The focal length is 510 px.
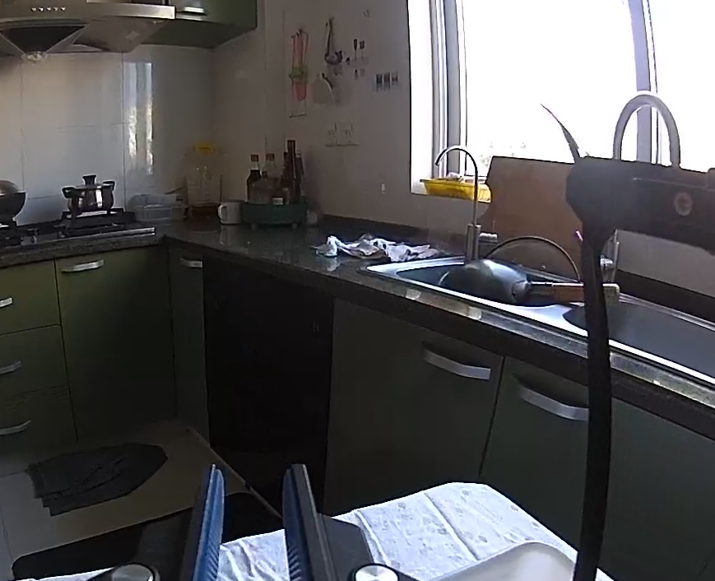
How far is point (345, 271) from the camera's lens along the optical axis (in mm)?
1038

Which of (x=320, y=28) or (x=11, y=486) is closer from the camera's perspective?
(x=11, y=486)

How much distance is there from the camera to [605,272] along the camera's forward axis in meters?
0.939

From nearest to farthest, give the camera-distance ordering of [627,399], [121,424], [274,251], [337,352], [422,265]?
[627,399], [337,352], [422,265], [274,251], [121,424]

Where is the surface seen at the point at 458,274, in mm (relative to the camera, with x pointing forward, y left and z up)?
(1037, -210, 36)

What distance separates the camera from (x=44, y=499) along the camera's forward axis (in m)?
1.308

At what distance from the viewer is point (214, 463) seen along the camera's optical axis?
64.44 inches

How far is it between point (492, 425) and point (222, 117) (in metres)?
1.943

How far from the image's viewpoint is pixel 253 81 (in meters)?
2.017

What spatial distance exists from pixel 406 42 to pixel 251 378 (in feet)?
3.731

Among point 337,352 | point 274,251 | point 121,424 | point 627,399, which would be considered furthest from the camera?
point 121,424

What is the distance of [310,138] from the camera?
6.123ft

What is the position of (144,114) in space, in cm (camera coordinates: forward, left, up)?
(201.9, 90.1, 81.0)

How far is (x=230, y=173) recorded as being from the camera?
7.224ft

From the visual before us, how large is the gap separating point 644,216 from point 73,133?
7.202 ft

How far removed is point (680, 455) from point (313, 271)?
0.764 m

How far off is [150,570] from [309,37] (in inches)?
77.82

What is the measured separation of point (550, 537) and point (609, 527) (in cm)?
28.7

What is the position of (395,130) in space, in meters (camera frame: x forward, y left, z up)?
(1.580, -0.136, 0.514)

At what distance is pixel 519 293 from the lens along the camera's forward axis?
922mm

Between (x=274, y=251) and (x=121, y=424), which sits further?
(x=121, y=424)

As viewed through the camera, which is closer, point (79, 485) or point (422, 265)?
point (422, 265)

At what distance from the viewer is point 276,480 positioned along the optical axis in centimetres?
132.5
